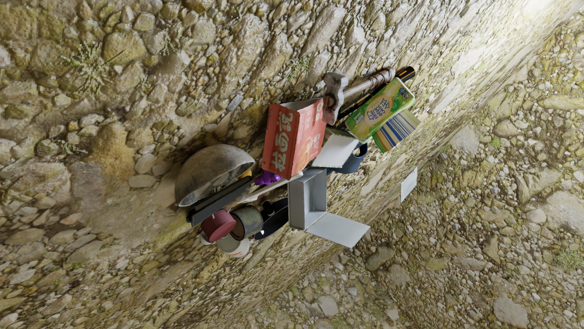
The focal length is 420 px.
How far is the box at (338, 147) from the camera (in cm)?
121.8
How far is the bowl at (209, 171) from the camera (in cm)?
85.8
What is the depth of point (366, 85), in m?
1.207
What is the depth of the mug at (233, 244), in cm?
135.6
